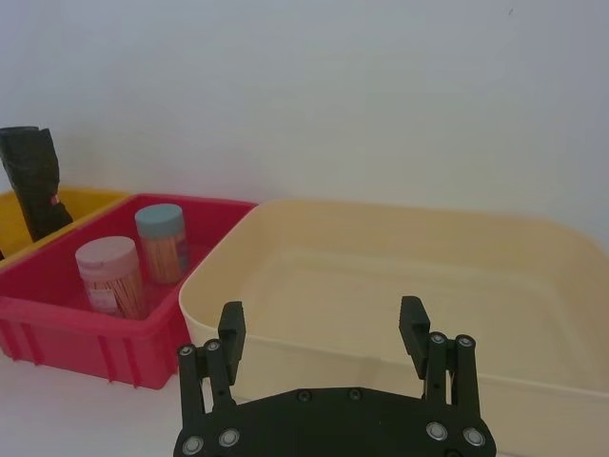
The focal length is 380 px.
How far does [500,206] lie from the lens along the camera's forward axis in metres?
0.42

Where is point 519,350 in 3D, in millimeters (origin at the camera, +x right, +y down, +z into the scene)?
(195, 112, 339)

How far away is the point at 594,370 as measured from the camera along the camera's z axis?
1.040 feet

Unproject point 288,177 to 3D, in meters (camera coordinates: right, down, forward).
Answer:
(-0.020, -0.062, 0.465)

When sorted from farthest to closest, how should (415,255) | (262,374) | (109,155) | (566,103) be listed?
1. (109,155)
2. (415,255)
3. (566,103)
4. (262,374)

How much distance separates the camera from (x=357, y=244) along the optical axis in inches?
18.40

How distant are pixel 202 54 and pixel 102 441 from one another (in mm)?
385

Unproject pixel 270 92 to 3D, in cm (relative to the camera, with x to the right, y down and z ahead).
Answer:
(-3.9, -15.4, 42.8)

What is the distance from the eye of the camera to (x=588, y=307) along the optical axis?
351 mm

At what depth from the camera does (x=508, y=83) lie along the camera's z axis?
37.4 centimetres

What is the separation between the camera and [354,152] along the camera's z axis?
435mm

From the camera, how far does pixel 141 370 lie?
29.1 centimetres

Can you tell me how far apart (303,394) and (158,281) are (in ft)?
1.16

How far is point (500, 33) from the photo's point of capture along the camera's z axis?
1.176 feet

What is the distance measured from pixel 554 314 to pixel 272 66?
39.9 cm

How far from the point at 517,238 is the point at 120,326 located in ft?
1.33

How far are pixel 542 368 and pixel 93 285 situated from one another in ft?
1.30

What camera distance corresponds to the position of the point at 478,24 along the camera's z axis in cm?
35.9

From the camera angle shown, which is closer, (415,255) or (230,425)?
(230,425)

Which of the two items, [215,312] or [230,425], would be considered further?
[215,312]

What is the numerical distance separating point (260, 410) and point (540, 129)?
0.41 metres

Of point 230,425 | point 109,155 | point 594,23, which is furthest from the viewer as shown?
point 109,155

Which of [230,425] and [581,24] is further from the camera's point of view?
[581,24]
